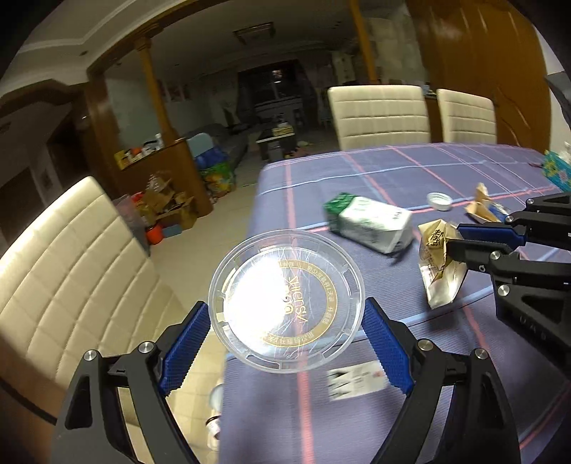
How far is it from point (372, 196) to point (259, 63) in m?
6.021

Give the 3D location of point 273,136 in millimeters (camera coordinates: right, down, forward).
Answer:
(-188, -1653, 3127)

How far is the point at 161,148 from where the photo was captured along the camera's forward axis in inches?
72.55

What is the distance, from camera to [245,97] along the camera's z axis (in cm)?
482.6

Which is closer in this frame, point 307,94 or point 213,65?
point 213,65

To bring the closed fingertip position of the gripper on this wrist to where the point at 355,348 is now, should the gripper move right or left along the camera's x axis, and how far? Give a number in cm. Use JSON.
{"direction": "right", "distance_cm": 5.8}

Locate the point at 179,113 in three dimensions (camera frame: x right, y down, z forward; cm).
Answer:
(-203.5, -247.0, 331.5)

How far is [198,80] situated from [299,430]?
243.19 inches

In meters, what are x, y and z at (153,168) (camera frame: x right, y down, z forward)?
(-1.390, -0.786, 1.924)

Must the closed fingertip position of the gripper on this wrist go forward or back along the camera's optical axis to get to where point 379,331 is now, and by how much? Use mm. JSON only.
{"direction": "back", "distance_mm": 41}

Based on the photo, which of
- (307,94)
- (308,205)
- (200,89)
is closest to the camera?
(308,205)

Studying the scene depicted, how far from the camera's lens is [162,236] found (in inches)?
82.99

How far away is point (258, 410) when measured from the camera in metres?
0.132

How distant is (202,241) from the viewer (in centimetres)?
188.3

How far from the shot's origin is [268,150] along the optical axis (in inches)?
124.16

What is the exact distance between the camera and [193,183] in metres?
2.097

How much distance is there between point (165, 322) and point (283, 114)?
19.695 feet

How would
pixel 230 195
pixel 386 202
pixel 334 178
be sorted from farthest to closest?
pixel 230 195 → pixel 334 178 → pixel 386 202

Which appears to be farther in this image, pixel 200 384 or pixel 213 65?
pixel 213 65

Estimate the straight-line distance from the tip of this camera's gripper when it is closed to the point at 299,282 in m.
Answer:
0.014

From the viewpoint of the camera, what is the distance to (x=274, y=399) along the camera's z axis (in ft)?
0.455

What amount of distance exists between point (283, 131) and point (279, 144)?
0.758ft

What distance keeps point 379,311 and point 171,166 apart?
2351 millimetres

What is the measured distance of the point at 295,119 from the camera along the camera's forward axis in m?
5.293

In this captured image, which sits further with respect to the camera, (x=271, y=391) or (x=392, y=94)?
(x=392, y=94)

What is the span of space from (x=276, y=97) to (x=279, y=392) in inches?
244.58

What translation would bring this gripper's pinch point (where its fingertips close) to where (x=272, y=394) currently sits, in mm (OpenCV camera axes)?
(-10, 84, 12)
